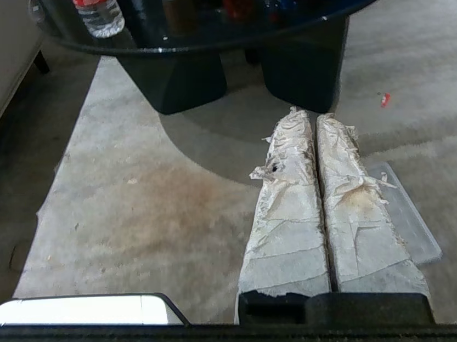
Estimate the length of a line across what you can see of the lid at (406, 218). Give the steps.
Real span ≈ 27.9 cm
Edges: (375, 162), (431, 262)
Apparent span = √((431 - 375)² + (262 - 162)²) = 115 px
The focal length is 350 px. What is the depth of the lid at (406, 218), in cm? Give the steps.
Distance = focal length · real span / apparent span = 350 · 27.9 / 115 = 84.9 cm
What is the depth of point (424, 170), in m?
0.88
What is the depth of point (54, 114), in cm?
123.3
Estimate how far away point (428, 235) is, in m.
0.76
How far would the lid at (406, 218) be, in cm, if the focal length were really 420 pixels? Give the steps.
Distance = focal length · real span / apparent span = 420 · 27.9 / 115 = 101.9 cm
